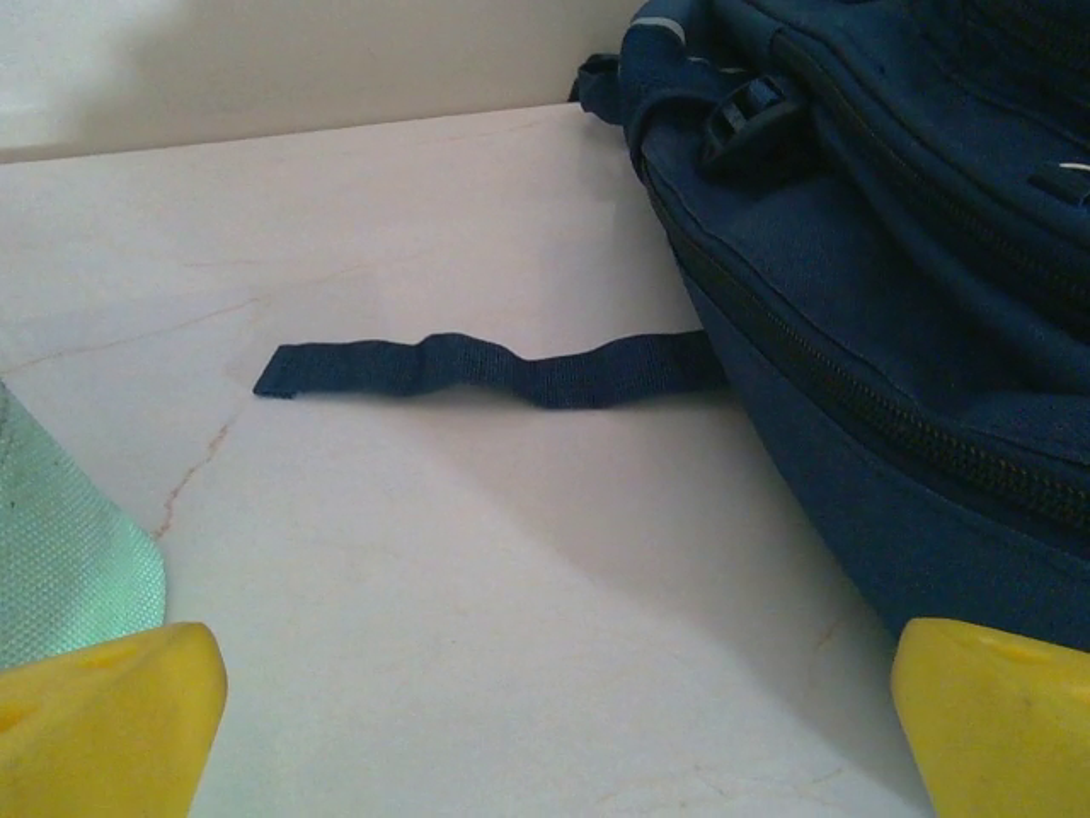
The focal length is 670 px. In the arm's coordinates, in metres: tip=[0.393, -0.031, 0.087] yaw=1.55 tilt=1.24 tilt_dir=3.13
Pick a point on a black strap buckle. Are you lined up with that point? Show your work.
Black strap buckle: pixel (758, 137)
Going straight down, the gripper lands at: (563, 806)
Offset right in the image ≈ 0.066 m
Offset up in the image ≈ 0.168 m
Image right, in the arm's axes = (cos(yaw), sin(yaw)) = (cos(1.55), sin(1.55)) = (0.021, 1.000)
Image up, in the arm's axes = (-sin(yaw), cos(yaw)) = (-1.000, 0.021)
Move = offset right × image right + offset up × image up = 0.066 × (0.021, 1.000) + 0.168 × (-1.000, 0.021) = (-0.167, 0.070) m
Goal = tip + move = (0.393, -0.031) + (-0.167, 0.070) = (0.226, 0.039) m
Distance to move = √((-0.167)² + 0.070²) = 0.181 m
Lined up (within 0.02 m)? 0.181 ≥ 0.02, so no
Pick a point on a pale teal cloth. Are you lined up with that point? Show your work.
Pale teal cloth: pixel (80, 571)
Going straight down, the gripper lands at: (563, 806)
Offset right in the image ≈ -0.104 m
Offset up in the image ≈ 0.035 m
Image right, in the arm's axes = (cos(yaw), sin(yaw)) = (cos(1.55), sin(1.55)) = (0.021, 1.000)
Image up, in the arm's axes = (-sin(yaw), cos(yaw)) = (-1.000, 0.021)
Move = offset right × image right + offset up × image up = -0.104 × (0.021, 1.000) + 0.035 × (-1.000, 0.021) = (-0.037, -0.103) m
Goal = tip + move = (0.393, -0.031) + (-0.037, -0.103) = (0.356, -0.134) m
Distance to move = √((-0.037)² + (-0.103)²) = 0.109 m
Lined up (within 0.02 m)? 0.109 ≥ 0.02, so no
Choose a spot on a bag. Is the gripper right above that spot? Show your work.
Bag: pixel (864, 169)
Going straight down, the gripper lands at: (563, 806)
Offset right in the image ≈ 0.080 m
Offset up in the image ≈ 0.124 m
Image right, in the arm's axes = (cos(yaw), sin(yaw)) = (cos(1.55), sin(1.55)) = (0.021, 1.000)
Image up, in the arm's axes = (-sin(yaw), cos(yaw)) = (-1.000, 0.021)
Move = offset right × image right + offset up × image up = 0.080 × (0.021, 1.000) + 0.124 × (-1.000, 0.021) = (-0.122, 0.083) m
Goal = tip + move = (0.393, -0.031) + (-0.122, 0.083) = (0.271, 0.052) m
Distance to move = √((-0.122)² + 0.083²) = 0.148 m
Lined up (within 0.02 m)? 0.148 ≥ 0.02, so no
